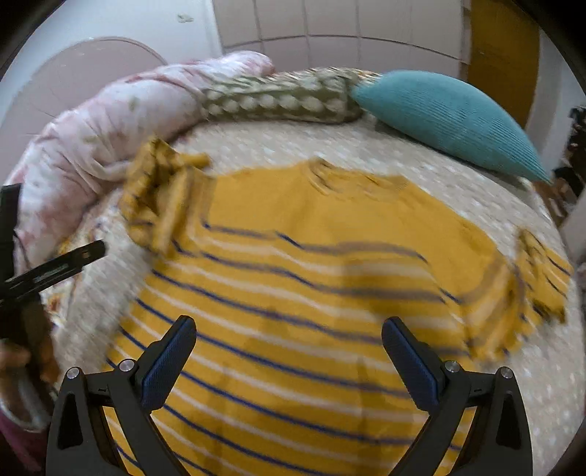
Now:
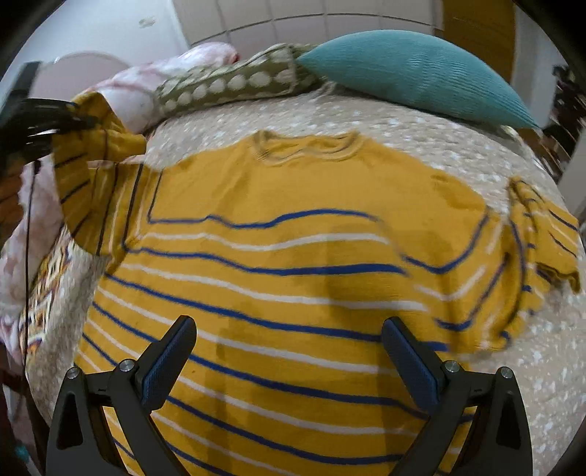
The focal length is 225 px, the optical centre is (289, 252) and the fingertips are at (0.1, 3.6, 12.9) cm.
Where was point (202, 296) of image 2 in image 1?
[265, 306]
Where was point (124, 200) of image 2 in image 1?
[178, 201]
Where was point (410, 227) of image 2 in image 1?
[439, 262]
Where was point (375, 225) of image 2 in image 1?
[413, 258]
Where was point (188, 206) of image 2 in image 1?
[245, 218]
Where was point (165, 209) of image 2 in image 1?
[222, 217]
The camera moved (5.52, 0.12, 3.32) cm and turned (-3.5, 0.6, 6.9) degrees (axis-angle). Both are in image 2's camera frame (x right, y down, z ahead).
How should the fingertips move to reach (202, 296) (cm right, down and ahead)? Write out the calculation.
Same point in image 1: (265, 306)
Lens distortion: too large to triangulate
Depth by eye ≈ 16.6 cm
Right of the camera ≈ -6.9 cm
Down from the camera ≈ 3.5 cm
Offset = (right, down, depth) - fingertips = (-6.9, 3.5, 16.6) - (0.1, 3.6, 12.9) = (-7.0, -0.1, 3.7) cm
Between the fingers? no
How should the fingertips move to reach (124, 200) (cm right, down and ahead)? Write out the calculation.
Same point in image 1: (178, 201)
Lens distortion: too large to triangulate
Depth by eye ≈ 23.8 cm
Right of the camera ≈ -22.2 cm
Down from the camera ≈ -7.0 cm
Offset = (right, down, depth) - fingertips = (-22.2, -7.0, 23.8) - (0.1, 3.6, 12.9) = (-22.3, -10.6, 10.9) cm
Between the fingers? no
